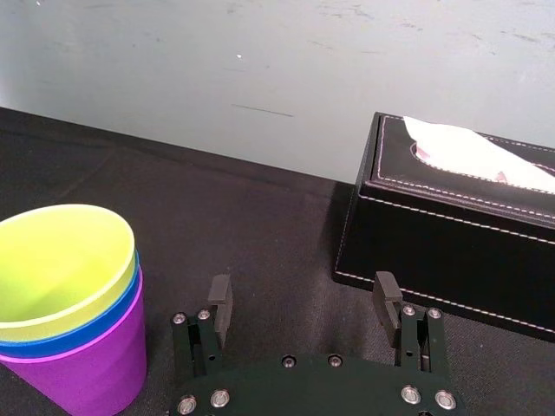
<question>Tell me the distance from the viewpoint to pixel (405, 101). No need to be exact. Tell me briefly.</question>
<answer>Roughly 56 cm.</answer>
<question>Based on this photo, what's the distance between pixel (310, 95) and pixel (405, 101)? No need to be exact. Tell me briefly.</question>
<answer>Around 16 cm, point to point.</answer>
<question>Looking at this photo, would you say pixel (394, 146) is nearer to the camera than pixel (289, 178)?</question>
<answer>yes</answer>
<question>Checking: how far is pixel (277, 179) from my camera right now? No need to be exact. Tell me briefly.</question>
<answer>38 cm.</answer>
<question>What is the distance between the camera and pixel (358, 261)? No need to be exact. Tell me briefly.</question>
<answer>Roughly 25 cm.</answer>
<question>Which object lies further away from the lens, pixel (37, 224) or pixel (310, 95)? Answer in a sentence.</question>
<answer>My answer is pixel (310, 95).</answer>
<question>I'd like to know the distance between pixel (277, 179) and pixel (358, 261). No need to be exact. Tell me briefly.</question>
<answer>Just about 16 cm.</answer>
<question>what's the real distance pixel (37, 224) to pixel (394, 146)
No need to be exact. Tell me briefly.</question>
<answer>Around 23 cm, point to point.</answer>
